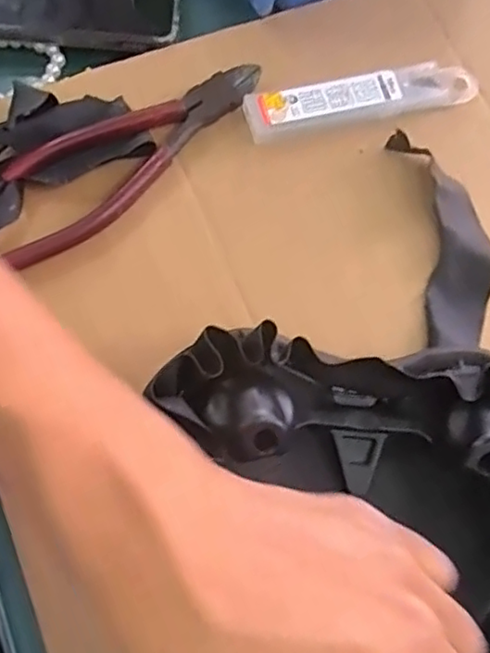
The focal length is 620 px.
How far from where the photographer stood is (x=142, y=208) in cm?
30.3

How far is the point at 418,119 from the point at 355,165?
41 millimetres

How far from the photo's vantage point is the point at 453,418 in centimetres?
23.2

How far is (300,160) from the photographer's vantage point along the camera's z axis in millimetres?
322

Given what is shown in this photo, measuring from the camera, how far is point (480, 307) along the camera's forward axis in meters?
0.304

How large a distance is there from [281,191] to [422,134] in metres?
0.080

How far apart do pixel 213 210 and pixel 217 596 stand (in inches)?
8.14

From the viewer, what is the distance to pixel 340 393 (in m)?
0.250

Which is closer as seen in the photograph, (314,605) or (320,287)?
(314,605)

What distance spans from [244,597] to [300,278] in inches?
7.31

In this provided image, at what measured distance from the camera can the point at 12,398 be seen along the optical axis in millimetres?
154

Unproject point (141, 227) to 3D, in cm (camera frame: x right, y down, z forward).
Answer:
(-5.1, -4.8, 30.1)

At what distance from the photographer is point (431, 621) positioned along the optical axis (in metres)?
0.160

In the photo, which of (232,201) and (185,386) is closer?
(185,386)

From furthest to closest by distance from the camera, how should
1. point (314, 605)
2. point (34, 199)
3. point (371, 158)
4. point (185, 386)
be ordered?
point (371, 158) → point (34, 199) → point (185, 386) → point (314, 605)

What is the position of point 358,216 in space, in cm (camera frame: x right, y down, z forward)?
(5.6, -5.5, 31.8)

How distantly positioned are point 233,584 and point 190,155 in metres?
0.226

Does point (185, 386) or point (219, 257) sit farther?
point (219, 257)

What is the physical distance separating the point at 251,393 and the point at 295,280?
4.05 inches

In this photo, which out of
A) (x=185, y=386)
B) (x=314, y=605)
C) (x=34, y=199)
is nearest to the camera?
(x=314, y=605)

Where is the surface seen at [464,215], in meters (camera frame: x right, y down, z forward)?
(0.106, -0.054, 0.310)

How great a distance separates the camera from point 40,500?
0.481 feet

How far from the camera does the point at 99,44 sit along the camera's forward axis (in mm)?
339
